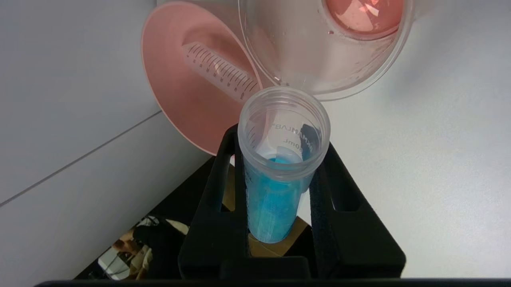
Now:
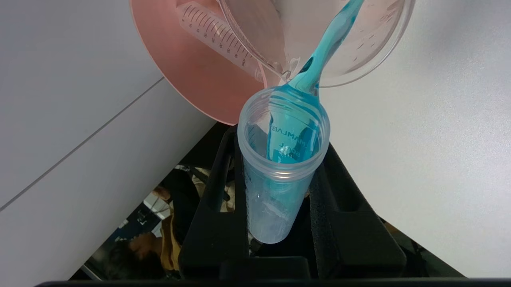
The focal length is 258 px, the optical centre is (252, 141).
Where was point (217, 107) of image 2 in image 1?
[209, 140]
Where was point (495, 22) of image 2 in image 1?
[458, 71]
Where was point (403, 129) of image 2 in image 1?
[386, 168]
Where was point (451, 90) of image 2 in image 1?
[427, 130]
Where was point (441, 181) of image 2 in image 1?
[424, 223]
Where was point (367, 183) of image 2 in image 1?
hidden
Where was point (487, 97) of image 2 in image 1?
[458, 136]
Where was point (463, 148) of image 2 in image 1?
[442, 187]
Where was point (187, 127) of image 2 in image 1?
[167, 171]
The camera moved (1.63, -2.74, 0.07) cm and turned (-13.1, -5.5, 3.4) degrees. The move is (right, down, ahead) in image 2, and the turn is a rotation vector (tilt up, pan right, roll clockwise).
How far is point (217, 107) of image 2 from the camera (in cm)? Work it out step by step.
Match in image 1: (209, 140)
Lens distortion: small
With the camera's turn undone = (209, 140) rotated by (13.1, 5.5, -3.4) degrees = (232, 82)
Disparity in y = 82 - 107 = -25 px
Pixels from centre = 82 - 141 = -59 px
Depth = (focal length * move down - pixels from centre * move ahead) / disparity = (258 * (-2.74) - (-59) * 0.07) / (-25) = (-706.92 - (-4.13)) / (-25) = -702.79 / (-25) = 28.1 cm
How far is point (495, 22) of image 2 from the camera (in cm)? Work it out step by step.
Match in image 1: (458, 71)
Lens distortion: small
With the camera's turn undone = (458, 71) rotated by (13.1, 5.5, -3.4) degrees = (521, -25)
Disparity in y = -25 - 22 = -47 px
Pixels from centre = -25 - 141 = -166 px
Depth = (focal length * move down - pixels from centre * move ahead) / disparity = (258 * (-2.74) - (-166) * 0.07) / (-47) = (-706.92 - (-11.62)) / (-47) = -695.3 / (-47) = 14.8 cm
